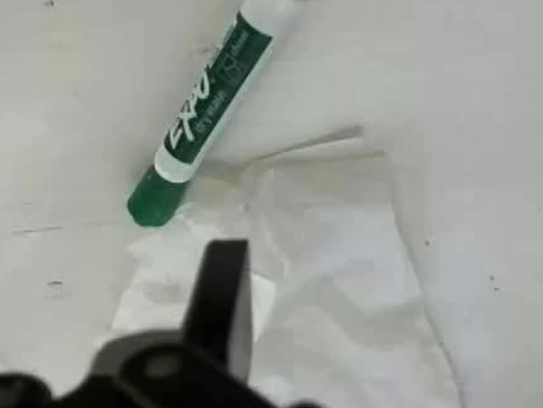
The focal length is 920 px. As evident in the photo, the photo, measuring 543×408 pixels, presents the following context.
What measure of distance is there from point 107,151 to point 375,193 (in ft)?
0.36

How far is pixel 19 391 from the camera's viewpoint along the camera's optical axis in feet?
0.37

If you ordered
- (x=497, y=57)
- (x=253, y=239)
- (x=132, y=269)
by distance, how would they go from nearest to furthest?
(x=497, y=57) → (x=253, y=239) → (x=132, y=269)

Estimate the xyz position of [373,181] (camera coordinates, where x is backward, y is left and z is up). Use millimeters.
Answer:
(-363, -41, 9)

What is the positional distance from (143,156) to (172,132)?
0.03 meters

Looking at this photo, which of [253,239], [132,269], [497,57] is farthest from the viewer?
[132,269]

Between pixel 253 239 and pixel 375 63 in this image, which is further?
pixel 253 239

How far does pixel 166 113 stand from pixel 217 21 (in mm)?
46

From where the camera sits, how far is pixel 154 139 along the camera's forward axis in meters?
0.37

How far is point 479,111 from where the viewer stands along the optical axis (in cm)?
34.2

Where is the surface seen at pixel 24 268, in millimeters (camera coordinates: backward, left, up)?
(-413, 108, -27)

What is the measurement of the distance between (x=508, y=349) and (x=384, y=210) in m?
0.10

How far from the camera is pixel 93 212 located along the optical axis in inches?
15.38

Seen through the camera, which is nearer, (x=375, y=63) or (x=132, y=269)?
(x=375, y=63)

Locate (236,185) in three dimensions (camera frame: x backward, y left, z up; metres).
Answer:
(-0.371, 0.014, 0.008)

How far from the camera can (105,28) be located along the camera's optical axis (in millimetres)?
338

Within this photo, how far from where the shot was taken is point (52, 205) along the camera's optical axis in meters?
0.39

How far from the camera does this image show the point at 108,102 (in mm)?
358

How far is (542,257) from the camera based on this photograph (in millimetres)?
380

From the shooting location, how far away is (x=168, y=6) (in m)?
0.33

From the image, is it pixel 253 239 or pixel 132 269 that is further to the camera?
pixel 132 269

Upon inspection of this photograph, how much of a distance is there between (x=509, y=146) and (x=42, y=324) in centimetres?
22.7
